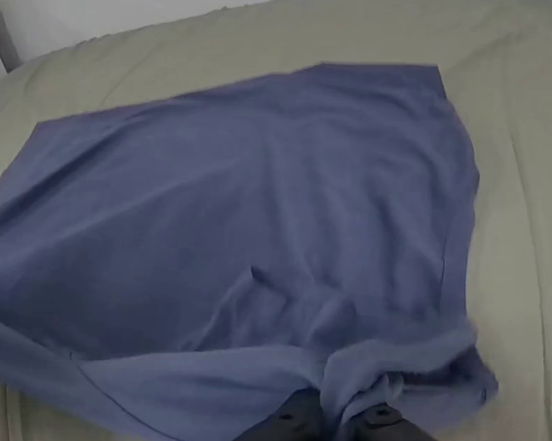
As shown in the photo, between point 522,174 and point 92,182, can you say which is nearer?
point 522,174

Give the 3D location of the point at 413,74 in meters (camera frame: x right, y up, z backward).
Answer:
(0.160, 0.176, -0.435)

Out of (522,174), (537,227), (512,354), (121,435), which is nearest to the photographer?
(512,354)

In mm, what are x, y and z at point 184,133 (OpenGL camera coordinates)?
(-110, 102, -462)

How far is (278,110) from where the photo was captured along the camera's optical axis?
443mm

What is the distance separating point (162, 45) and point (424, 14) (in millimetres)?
580

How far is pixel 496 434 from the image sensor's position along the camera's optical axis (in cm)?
17.7

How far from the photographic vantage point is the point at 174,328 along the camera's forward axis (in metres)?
0.271

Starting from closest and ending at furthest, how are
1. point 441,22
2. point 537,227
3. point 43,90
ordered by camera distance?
point 537,227, point 441,22, point 43,90

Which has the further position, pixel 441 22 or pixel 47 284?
pixel 441 22

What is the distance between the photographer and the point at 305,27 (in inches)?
28.40

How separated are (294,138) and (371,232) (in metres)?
0.152

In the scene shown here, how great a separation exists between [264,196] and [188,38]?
2.210 ft

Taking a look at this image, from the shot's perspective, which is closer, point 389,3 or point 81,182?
point 81,182

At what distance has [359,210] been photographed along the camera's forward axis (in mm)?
310

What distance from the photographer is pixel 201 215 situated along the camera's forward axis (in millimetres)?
345

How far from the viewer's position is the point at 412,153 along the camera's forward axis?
0.343 metres

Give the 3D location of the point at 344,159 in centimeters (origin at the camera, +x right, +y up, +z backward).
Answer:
(6.2, 5.6, -35.7)

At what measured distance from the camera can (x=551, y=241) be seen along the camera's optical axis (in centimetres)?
25.4

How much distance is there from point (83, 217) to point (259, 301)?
8.86 inches

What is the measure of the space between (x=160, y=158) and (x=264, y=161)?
13.0 cm

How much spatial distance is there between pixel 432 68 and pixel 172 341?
0.419 meters

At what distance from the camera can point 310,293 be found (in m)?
0.261
